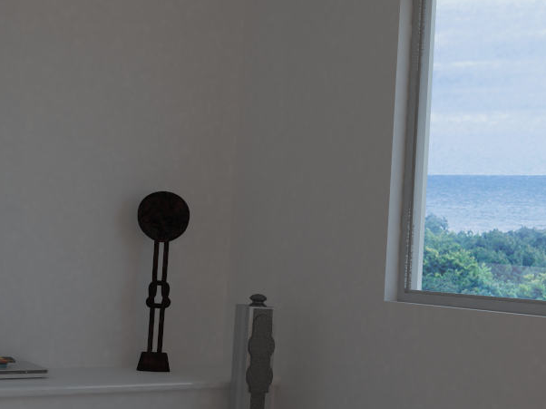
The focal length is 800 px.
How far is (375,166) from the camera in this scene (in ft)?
15.0

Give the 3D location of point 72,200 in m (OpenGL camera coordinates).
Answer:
(-1.24, 0.02, -4.89)

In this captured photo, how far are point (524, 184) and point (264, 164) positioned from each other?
192cm

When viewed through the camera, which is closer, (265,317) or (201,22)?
(265,317)

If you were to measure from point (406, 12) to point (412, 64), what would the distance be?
295 millimetres

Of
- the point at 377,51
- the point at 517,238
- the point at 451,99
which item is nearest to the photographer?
the point at 517,238

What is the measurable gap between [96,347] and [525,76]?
294 centimetres

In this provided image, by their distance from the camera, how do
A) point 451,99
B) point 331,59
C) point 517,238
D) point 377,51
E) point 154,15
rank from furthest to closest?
1. point 154,15
2. point 331,59
3. point 377,51
4. point 451,99
5. point 517,238

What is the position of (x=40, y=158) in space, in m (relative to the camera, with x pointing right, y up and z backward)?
(-1.40, 0.28, -4.78)

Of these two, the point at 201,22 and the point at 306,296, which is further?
the point at 201,22

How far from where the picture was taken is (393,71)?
4534 mm

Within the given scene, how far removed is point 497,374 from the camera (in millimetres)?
3807

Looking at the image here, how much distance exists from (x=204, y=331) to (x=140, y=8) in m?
2.19

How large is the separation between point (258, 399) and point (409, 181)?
1495 mm

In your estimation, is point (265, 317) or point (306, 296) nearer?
point (265, 317)

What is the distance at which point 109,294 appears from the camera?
503cm

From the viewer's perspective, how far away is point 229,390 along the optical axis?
16.0 ft

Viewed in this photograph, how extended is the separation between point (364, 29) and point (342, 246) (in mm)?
1266

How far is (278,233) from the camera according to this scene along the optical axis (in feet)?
17.0

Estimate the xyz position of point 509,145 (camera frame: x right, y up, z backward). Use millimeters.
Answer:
(1157, 288, -4043)

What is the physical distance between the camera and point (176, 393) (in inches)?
182

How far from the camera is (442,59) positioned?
4.43m

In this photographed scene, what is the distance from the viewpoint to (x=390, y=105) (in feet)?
14.8
